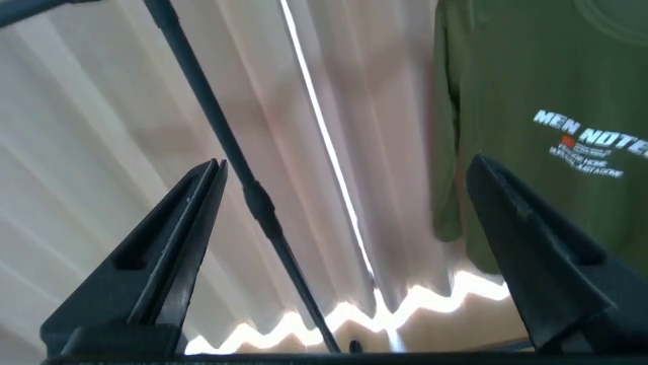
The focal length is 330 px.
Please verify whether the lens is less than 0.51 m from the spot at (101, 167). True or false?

False.

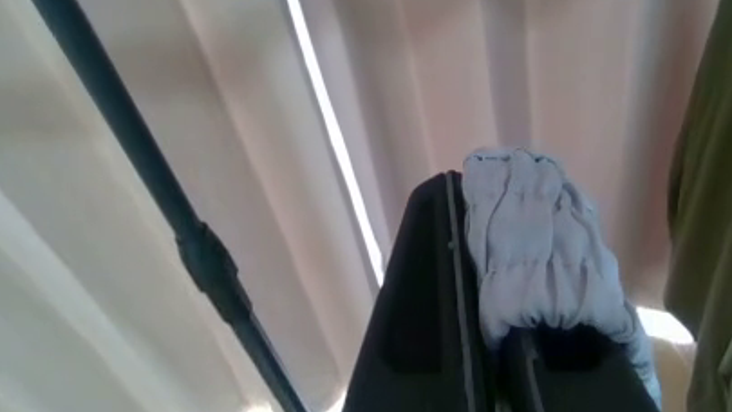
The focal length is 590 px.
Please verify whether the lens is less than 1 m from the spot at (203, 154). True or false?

True.

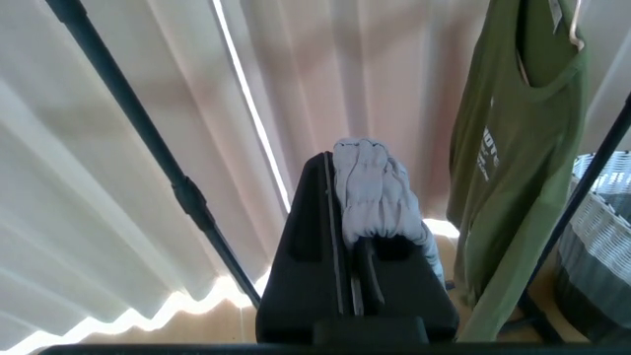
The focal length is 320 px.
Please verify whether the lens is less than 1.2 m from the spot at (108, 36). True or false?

True.

